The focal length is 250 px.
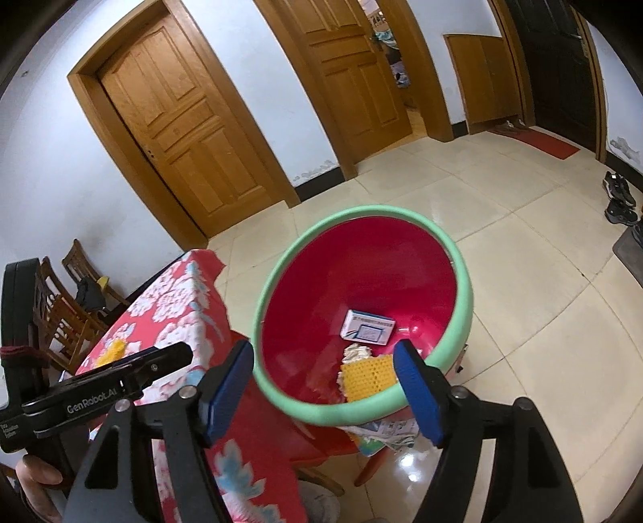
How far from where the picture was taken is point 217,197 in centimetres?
176.5

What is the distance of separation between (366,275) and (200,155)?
175.2cm

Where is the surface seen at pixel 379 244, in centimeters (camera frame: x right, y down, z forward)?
(7.7, -4.6, 32.5)

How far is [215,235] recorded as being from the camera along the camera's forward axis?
1.98 metres

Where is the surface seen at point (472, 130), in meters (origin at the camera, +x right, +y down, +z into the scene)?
(1.241, -1.223, 1.486)

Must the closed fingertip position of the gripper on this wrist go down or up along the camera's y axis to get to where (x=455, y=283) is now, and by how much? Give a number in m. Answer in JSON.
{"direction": "up", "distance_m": 0.033}

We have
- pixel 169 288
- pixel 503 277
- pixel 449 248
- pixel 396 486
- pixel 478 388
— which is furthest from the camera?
pixel 503 277

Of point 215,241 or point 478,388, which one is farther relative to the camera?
point 215,241

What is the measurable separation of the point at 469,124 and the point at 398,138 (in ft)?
2.18

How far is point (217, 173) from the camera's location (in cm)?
163.9

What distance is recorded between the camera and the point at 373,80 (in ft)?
4.86

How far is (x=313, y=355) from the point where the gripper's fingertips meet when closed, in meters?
0.27

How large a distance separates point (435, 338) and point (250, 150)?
170.8cm

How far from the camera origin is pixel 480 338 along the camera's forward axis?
62.0 centimetres

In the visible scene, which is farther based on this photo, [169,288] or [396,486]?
[396,486]

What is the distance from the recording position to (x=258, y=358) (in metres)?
0.25

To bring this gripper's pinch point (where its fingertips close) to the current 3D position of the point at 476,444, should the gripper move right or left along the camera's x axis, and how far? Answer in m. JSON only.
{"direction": "right", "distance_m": 0.044}

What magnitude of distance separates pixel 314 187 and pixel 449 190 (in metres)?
0.91

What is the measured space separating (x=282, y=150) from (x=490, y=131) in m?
1.73

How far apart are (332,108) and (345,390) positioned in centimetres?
170.6

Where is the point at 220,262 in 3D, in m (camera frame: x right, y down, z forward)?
(-0.236, -0.038, 0.537)

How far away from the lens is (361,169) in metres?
1.69

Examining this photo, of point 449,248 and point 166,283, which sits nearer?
point 449,248

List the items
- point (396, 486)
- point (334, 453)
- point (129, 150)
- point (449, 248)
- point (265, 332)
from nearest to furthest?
point (449, 248), point (265, 332), point (334, 453), point (396, 486), point (129, 150)

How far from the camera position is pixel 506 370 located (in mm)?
517

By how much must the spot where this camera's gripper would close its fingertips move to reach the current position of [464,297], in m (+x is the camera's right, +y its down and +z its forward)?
(0.110, -0.022, 0.042)

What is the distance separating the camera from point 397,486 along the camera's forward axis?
445 mm
